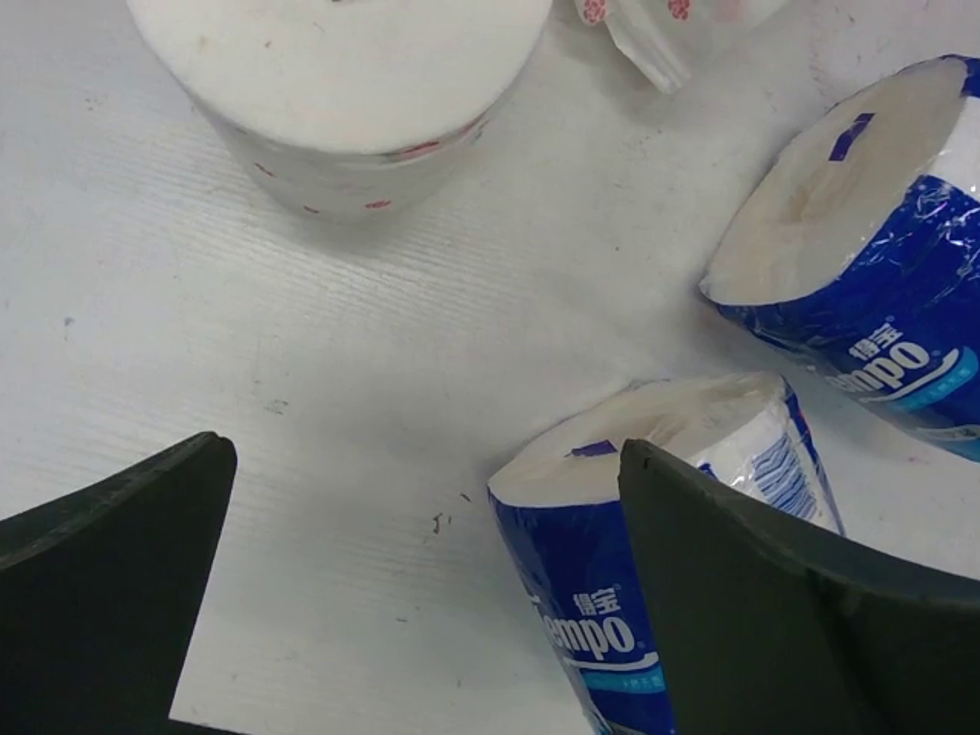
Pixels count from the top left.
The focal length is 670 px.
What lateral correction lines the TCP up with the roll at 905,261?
14.2 centimeters right, approximately.
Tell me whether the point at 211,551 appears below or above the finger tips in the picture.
In the picture, the point at 211,551 is below the finger tips.
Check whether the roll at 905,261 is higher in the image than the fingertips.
Yes.
